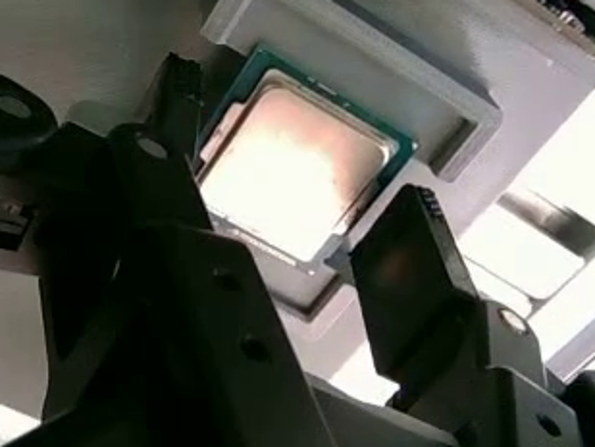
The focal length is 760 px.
As far as I can tell, the surface at (147, 54) is 6 inches from the camera.
The surface at (108, 66) lies at roughly 6 inches from the camera.
Depth comparison of the surface at (561, 293) and the surface at (118, 83): the farther is the surface at (561, 293).
Of the surface at (361, 74) and the surface at (131, 428), the one farther from the camera is the surface at (361, 74).
The distance between the camera and the surface at (24, 394) comes out to 8 inches.
